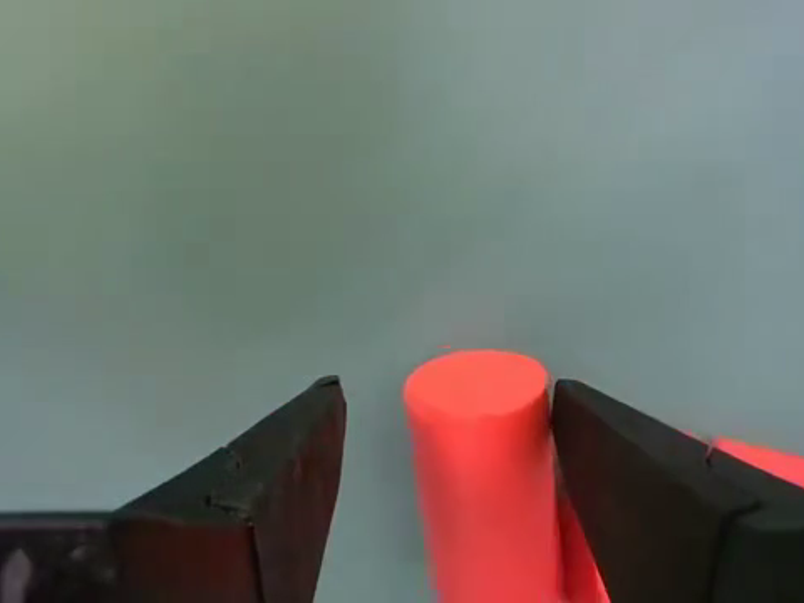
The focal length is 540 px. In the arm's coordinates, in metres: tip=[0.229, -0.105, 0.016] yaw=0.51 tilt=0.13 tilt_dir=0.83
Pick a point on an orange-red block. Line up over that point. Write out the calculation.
Orange-red block: at (479, 453)
Where the gripper would land: (451, 401)
Error right in the picture ≈ 0.003 m
Error up in the picture ≈ -0.004 m
Picture right, in the arm's axes = (cos(yaw), sin(yaw)) = (cos(0.51), sin(0.51)) = (0.873, 0.488)
Picture up, in the arm's axes = (-sin(yaw), cos(yaw)) = (-0.488, 0.873)
Move = error right × picture right + error up × picture up = 0.003 × (0.873, 0.488) + (-0.004) × (-0.488, 0.873) = (0.005, -0.002) m
Goal = tip + move = (0.229, -0.105) + (0.005, -0.002) = (0.234, -0.107) m
Distance to move = √(0.005² + (-0.002)²) = 0.005 m
Lined up already (within 0.02 m)? 0.005 < 0.02, so yes
